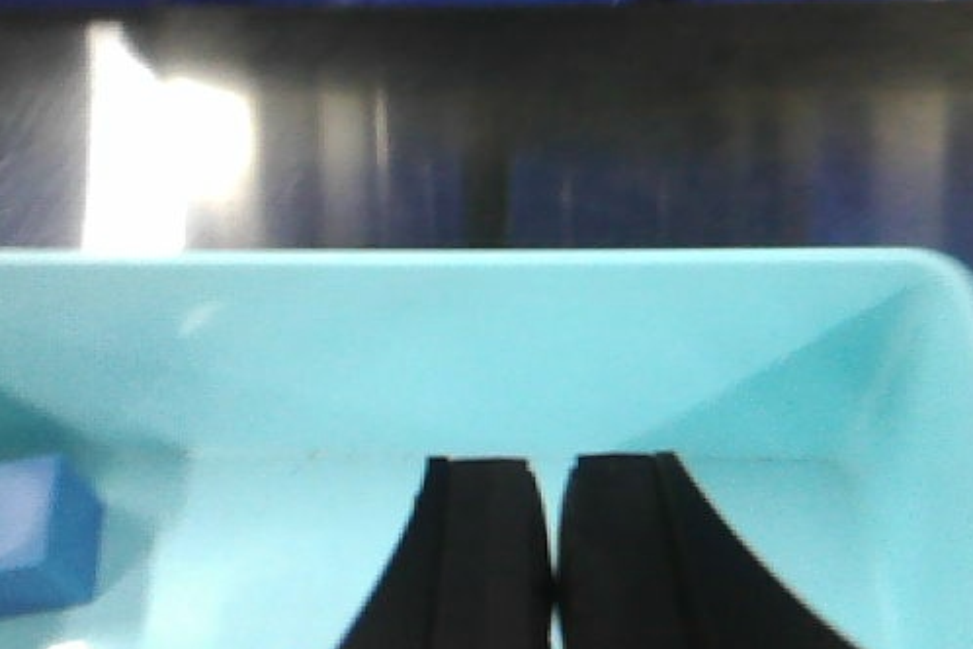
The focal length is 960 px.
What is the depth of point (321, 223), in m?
0.398
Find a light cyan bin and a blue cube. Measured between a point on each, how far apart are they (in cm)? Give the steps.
Light cyan bin: pixel (254, 405), depth ~ 30.3 cm
Blue cube: pixel (14, 532), depth ~ 27.2 cm
Gap across the image ~ 6.5 cm
Depth gap = 30.3 - 27.2 = 3.1 cm
Straight-line distance = sqrt(gap across the image**2 + depth gap**2) = sqrt(6.5**2 + 3.1**2) = 7.2 cm
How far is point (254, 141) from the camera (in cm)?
42.8
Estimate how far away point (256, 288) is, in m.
0.260
